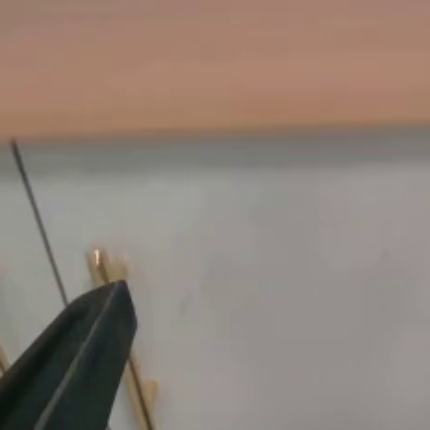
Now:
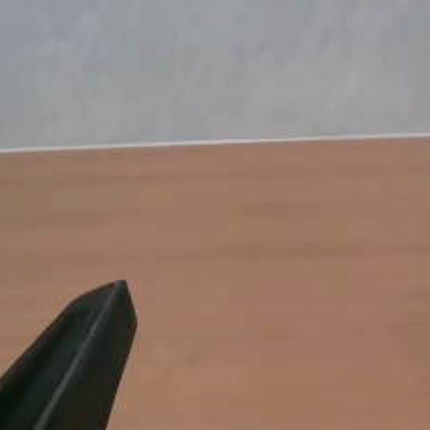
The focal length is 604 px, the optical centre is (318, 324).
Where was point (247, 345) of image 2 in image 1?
[214, 51]
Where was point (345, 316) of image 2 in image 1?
[347, 36]
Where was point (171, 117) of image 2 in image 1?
out of view
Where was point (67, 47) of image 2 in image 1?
out of view
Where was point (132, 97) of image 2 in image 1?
out of view
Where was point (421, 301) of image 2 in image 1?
out of view
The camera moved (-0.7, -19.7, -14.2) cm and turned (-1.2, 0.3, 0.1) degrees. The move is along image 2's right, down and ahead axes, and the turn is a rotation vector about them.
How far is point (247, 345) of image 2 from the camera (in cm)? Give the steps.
In image 1: (214, 51)
Lens distortion: small
Without the rotation = (214, 51) rotated by (1.2, -0.3, -0.1) degrees = (209, 36)
Parallax in y = 36 − 345 = -309 px
Pixels from centre = 36 − 324 = -288 px
Depth = (focal length × move down − pixels from centre × move ahead) ÷ parallax = (604 × (-19.7) − (-288) × (-14.2)) ÷ (-309) = (-11898.8 − 4089.6) ÷ (-309) = -15988.4 ÷ (-309) = 51.7 cm
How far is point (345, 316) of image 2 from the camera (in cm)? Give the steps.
In image 1: (347, 36)
Lens distortion: small
Without the rotation = (347, 36) rotated by (1.2, -0.3, -0.1) degrees = (344, 20)
Parallax in y = 20 − 316 = -296 px
Pixels from centre = 20 − 324 = -304 px
Depth = (focal length × move down − pixels from centre × move ahead) ÷ parallax = (604 × (-19.7) − (-304) × (-14.2)) ÷ (-296) = (-11898.8 − 4316.8) ÷ (-296) = -16215.6 ÷ (-296) = 54.8 cm
